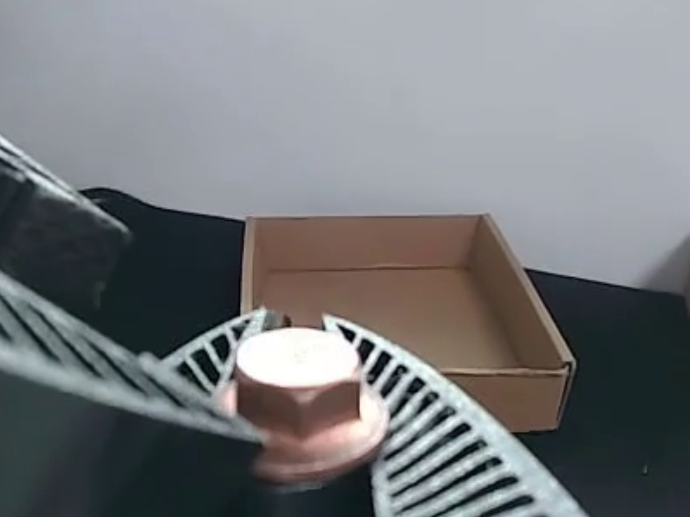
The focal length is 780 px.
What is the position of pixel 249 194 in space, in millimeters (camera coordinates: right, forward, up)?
(-65, 531, 44)

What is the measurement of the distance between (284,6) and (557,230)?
8.74 inches

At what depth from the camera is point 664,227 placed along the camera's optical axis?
48.2 cm

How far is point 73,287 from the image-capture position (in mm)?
123

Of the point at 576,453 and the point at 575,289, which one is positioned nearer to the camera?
the point at 576,453

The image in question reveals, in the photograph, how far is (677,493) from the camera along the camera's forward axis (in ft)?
1.174

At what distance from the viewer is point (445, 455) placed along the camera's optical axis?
102mm

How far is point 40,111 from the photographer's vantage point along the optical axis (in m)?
0.535

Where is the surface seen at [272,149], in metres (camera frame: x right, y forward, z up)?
(-0.048, 0.512, 0.072)

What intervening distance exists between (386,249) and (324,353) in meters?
0.387

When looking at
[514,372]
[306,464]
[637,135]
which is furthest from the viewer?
[637,135]

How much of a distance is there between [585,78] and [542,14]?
0.046 m

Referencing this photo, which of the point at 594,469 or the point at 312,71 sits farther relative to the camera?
the point at 312,71

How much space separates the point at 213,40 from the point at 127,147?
10.3cm

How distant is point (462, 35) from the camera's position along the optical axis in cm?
45.3

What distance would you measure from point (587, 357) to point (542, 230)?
9.3 cm

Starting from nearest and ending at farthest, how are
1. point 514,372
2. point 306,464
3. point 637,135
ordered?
1. point 306,464
2. point 514,372
3. point 637,135

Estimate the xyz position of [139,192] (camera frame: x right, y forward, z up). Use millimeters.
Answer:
(-145, 549, 46)

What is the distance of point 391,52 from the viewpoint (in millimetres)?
467

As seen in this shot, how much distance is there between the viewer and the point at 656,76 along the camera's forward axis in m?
0.444

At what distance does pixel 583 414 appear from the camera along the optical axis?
401mm

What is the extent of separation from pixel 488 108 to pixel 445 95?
27mm
